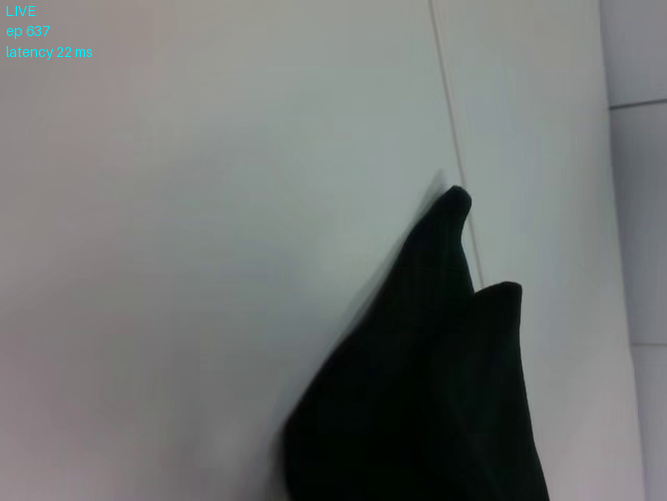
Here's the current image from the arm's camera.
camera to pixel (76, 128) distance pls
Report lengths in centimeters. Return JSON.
{"result_cm": 12.4}
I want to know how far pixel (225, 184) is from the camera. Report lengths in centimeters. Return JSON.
{"result_cm": 16.3}
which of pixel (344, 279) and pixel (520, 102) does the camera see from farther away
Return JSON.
{"result": "pixel (520, 102)"}
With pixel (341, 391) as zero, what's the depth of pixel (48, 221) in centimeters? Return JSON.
{"result_cm": -8.8}
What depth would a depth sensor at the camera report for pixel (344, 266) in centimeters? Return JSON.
{"result_cm": 21.6}
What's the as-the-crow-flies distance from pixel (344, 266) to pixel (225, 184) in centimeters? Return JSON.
{"result_cm": 6.5}
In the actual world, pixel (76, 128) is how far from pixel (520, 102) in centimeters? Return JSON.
{"result_cm": 36.7}
